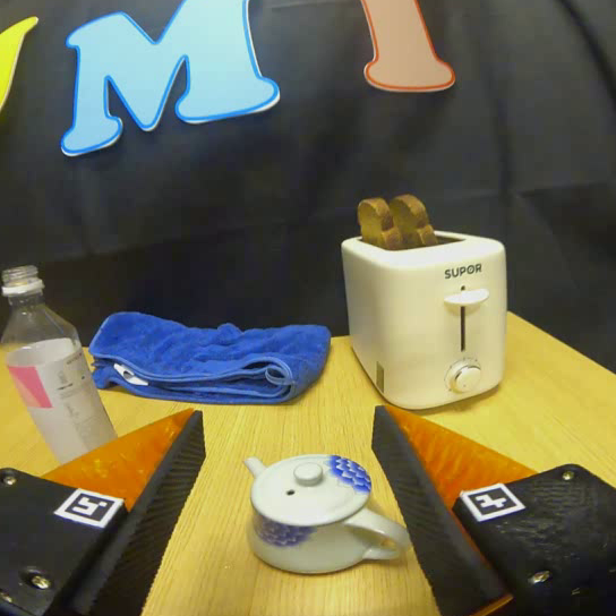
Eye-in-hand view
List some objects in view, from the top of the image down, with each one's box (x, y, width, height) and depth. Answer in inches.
white toaster: [341, 231, 166, 178], 10.9 in
clear plastic bottle: [0, 266, 116, 197], 7.2 in
blue towel: [89, 311, 242, 93], 18.1 in
white blue teapot: [245, 454, 165, 120], 4.9 in

